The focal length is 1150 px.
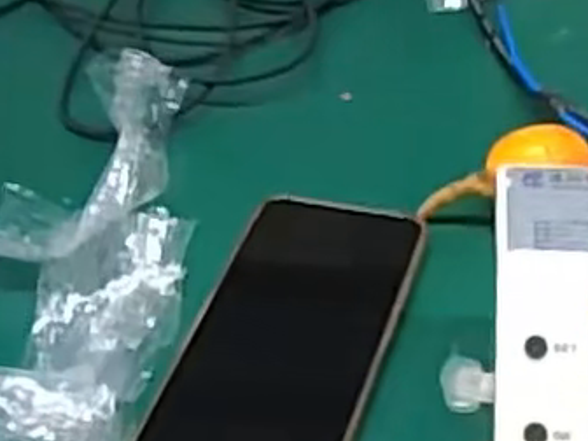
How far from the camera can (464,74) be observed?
0.583 metres

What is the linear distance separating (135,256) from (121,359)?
0.046 m

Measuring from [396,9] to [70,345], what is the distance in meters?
0.277

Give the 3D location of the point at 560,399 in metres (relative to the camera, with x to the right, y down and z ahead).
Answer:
(0.079, 0.053, 0.349)

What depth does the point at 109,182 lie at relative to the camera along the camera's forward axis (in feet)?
1.590

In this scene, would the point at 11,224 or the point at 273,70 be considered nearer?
the point at 11,224

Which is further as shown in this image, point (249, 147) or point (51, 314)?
point (249, 147)

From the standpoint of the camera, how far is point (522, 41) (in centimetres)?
60.6

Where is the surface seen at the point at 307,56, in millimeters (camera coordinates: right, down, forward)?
(7, -85, 596)

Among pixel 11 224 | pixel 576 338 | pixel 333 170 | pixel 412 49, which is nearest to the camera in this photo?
pixel 576 338

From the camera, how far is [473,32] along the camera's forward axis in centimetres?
60.3

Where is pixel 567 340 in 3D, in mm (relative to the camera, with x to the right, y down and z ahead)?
(82, 36, 352)

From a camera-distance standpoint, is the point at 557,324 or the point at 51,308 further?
the point at 51,308

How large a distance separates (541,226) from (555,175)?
26 millimetres

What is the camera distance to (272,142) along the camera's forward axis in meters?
0.553

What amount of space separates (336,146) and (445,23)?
4.32 inches

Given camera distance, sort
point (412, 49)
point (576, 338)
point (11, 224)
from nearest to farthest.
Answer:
point (576, 338), point (11, 224), point (412, 49)

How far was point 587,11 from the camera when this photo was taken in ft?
2.043

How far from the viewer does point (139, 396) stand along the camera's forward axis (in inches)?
16.89

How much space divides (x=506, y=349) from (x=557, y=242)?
0.038 m

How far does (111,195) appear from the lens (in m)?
0.483

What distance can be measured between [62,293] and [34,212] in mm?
35

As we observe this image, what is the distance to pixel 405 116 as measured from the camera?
56.5 centimetres
